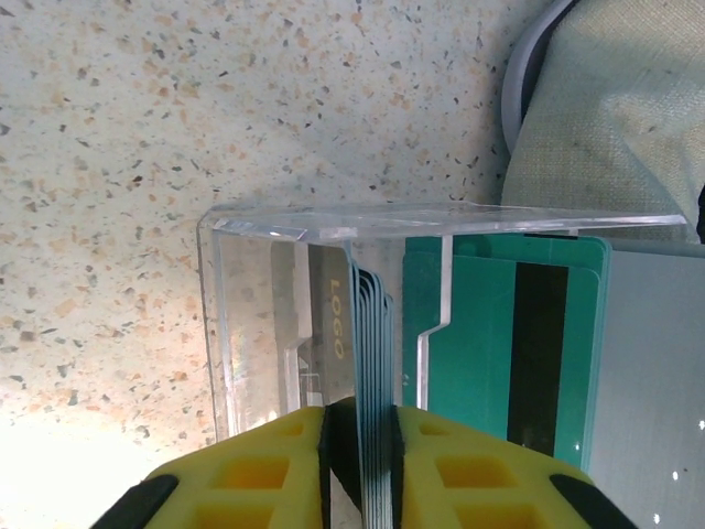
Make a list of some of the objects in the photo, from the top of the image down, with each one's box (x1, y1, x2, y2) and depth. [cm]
- beige fabric bag: [502, 0, 705, 241]; 12.5 cm
- green card: [402, 234, 609, 467]; 11.1 cm

